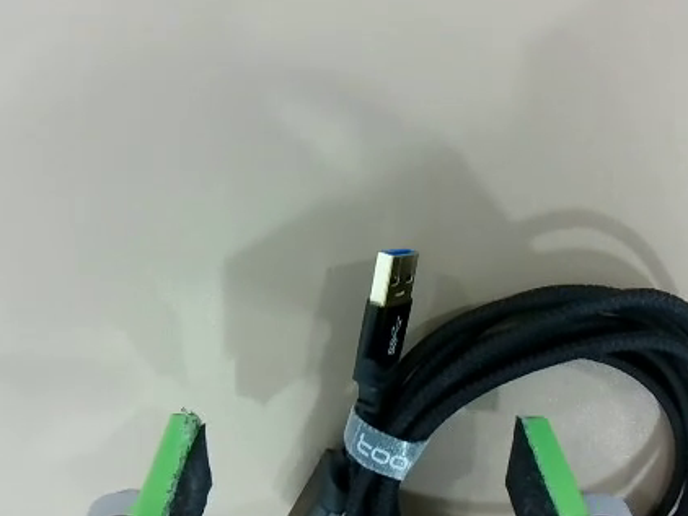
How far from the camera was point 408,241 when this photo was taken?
15.3 cm

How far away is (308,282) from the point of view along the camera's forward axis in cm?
15.8

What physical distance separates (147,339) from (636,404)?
0.148m

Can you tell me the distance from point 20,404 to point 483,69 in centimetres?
18.2

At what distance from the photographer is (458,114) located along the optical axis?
0.143m

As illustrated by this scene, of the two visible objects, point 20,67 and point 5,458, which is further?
point 5,458

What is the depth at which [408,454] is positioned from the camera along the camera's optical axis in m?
0.145

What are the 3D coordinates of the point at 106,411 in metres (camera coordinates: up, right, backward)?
(-0.049, -0.077, -0.177)

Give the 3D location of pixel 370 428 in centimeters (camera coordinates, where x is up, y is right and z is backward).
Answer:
(-4.3, 0.7, -14.5)

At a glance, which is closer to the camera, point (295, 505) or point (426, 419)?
point (426, 419)

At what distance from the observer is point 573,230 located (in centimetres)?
14.7

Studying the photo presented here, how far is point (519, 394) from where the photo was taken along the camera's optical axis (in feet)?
0.527

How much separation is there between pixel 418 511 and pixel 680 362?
9.3 cm

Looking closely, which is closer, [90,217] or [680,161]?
[680,161]

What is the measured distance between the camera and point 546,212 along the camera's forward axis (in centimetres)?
14.7

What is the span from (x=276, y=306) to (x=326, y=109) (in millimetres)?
55

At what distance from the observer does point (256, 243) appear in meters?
0.157

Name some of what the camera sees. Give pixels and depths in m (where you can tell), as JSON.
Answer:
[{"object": "grey band", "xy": [382, 454]}, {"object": "USB plug", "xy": [388, 305], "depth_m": 0.139}, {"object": "coiled black cable", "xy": [581, 373]}]
